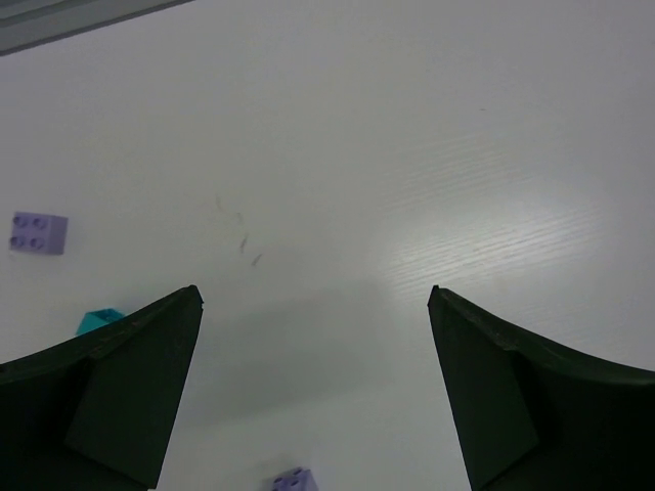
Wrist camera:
The forward offset of the small pale purple cube @ (37, 232) from the gripper's fingertips along the tool axis is 131 mm.
Centering the tool tip on the small pale purple cube @ (37, 232) calls for a sideways translation of 225 mm to the left.
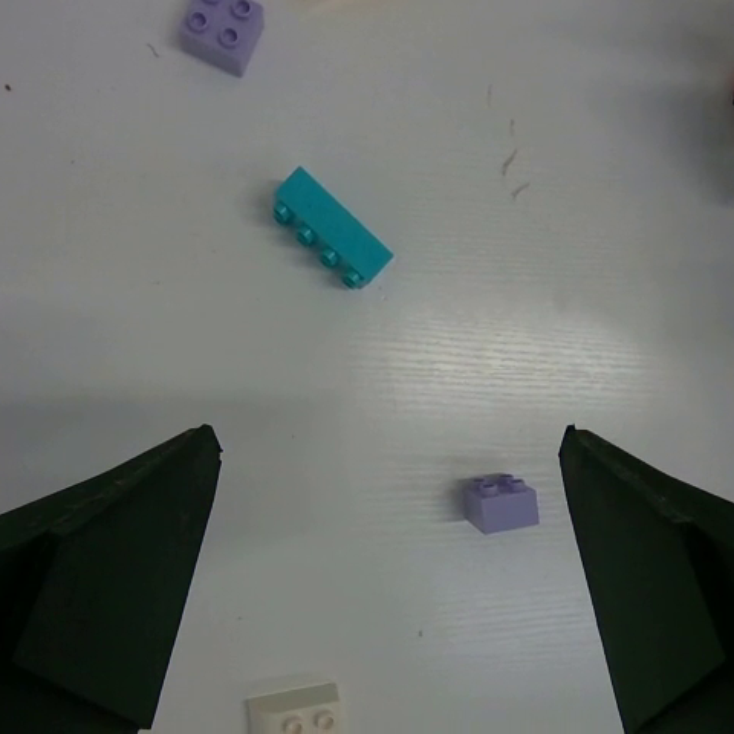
The forward offset of the small purple brick @ (219, 29) from the gripper's fingertips along the tool axis is 237 mm.
Centering the tool tip on the small purple brick @ (219, 29) calls for a sideways translation of 88 mm to the left.
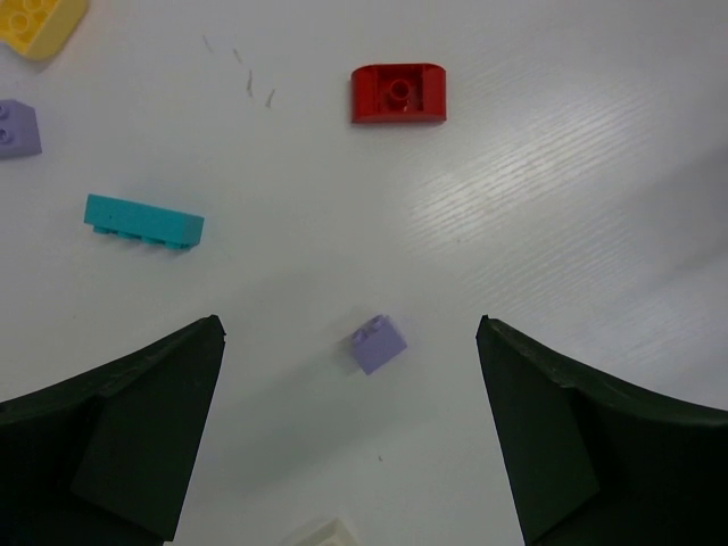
The forward offset of the cyan lego @ (175, 230) from the gripper's fingertips along the tool axis is 120 mm.
Centering the tool tip on the purple cube @ (18, 124) calls for a sideways translation of 222 mm to the left.
